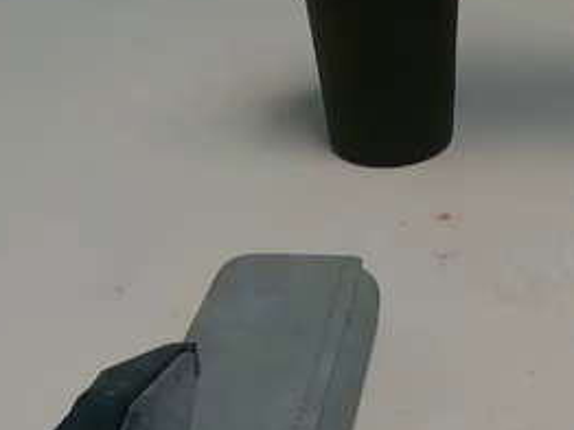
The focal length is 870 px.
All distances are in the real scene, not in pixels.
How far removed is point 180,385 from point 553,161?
0.31m

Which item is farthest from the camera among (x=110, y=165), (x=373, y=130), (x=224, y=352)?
(x=110, y=165)

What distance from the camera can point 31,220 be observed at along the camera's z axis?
402 mm

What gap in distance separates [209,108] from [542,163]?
19.1 centimetres

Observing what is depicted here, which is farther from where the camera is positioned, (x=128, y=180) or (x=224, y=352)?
(x=128, y=180)

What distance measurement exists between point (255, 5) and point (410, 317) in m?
0.39

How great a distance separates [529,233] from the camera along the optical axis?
0.34 meters

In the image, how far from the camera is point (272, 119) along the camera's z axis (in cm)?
46.3

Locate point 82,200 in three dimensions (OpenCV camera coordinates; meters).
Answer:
(-0.094, -0.006, 0.412)

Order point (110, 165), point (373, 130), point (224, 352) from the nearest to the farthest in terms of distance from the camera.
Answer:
point (224, 352) → point (373, 130) → point (110, 165)

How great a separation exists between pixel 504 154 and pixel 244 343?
190 millimetres

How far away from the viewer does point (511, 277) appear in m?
0.31

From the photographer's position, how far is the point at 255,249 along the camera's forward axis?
356mm

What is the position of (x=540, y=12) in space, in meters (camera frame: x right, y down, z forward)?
(0.164, -0.130, 0.554)

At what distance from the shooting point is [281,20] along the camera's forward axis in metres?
0.60

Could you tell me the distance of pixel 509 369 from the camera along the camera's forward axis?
271 mm

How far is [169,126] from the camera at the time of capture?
0.47 m

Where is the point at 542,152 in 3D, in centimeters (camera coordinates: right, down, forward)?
(11.9, -2.9, 39.4)

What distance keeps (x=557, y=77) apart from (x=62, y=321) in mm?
291

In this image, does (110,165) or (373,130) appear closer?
(373,130)

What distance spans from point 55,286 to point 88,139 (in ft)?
0.46

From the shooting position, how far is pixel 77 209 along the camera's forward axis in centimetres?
40.6
